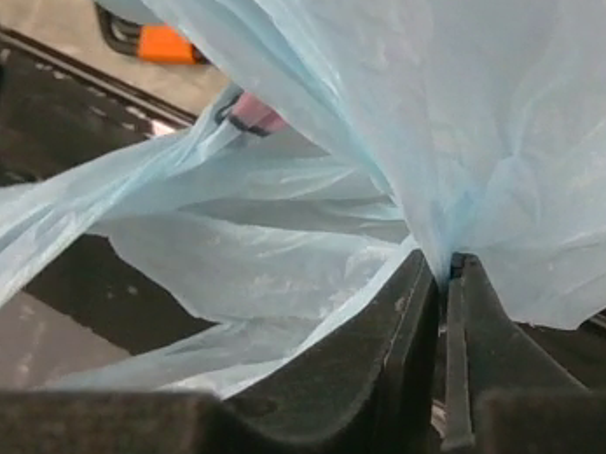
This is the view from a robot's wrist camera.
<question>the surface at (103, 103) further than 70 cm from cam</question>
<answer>no</answer>
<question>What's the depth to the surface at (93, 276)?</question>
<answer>roughly 42.9 cm</answer>
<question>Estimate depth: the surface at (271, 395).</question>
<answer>roughly 8.2 cm</answer>
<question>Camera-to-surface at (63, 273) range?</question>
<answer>roughly 43.8 cm</answer>
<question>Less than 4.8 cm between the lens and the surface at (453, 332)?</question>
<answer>no</answer>
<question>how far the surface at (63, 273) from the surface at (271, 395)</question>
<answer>roughly 37.6 cm</answer>
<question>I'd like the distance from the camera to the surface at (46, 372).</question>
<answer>roughly 45.4 cm</answer>
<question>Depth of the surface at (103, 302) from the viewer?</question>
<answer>roughly 42.7 cm</answer>
